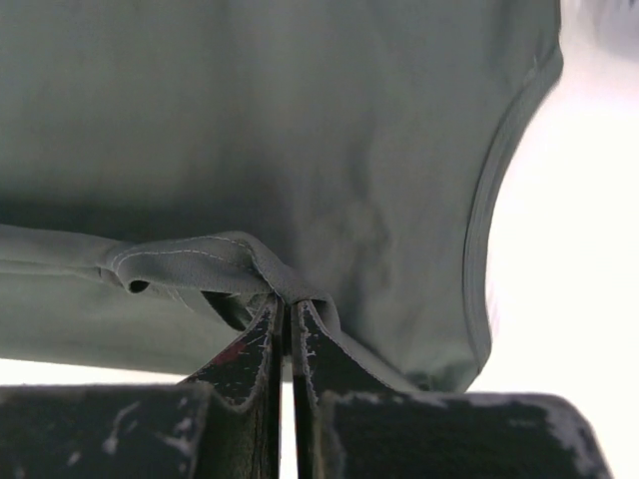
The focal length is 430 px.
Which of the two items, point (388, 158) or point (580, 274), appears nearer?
point (388, 158)

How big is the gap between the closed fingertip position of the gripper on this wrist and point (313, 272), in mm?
94

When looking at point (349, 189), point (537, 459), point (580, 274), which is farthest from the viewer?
point (580, 274)

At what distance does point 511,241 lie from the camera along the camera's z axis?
252 mm

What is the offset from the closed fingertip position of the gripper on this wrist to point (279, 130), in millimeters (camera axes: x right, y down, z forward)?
(-11, -78, 74)

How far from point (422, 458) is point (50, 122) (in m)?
0.24

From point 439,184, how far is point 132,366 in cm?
20.7

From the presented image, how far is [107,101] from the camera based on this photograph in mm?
212

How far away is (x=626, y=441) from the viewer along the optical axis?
0.30 m

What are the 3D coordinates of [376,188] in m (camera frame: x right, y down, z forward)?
(0.031, -0.028, 0.236)

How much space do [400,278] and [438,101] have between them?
0.10 m

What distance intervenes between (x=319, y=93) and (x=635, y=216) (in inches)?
7.67

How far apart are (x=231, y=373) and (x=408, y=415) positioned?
54 millimetres

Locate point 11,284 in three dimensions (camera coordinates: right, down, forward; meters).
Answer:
(-0.172, 0.025, 0.232)

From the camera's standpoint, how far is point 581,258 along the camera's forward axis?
0.850 feet

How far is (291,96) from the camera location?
21.9 cm

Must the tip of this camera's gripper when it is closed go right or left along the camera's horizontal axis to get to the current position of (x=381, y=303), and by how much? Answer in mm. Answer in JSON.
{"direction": "right", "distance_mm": 46}

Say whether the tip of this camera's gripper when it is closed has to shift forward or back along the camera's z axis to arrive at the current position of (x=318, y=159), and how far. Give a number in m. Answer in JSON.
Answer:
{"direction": "forward", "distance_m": 0.081}

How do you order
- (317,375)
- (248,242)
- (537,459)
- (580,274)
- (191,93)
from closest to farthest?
(537,459)
(317,375)
(248,242)
(191,93)
(580,274)

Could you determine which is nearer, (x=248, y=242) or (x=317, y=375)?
(x=317, y=375)

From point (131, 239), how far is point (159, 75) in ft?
0.29

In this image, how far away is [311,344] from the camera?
9.7 cm

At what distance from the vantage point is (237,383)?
0.246 ft

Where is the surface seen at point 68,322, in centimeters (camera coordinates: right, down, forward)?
(-14.3, 4.8, 23.8)

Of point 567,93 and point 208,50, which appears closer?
point 208,50

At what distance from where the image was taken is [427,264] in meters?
0.25

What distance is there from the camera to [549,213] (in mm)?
249
